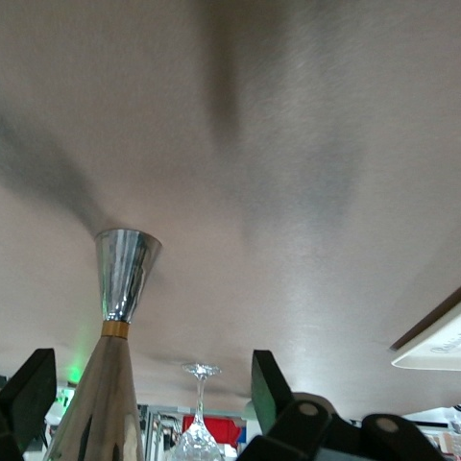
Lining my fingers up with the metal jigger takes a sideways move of 0.024 meters left.
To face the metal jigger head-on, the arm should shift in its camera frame down.
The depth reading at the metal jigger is 0.160 meters.
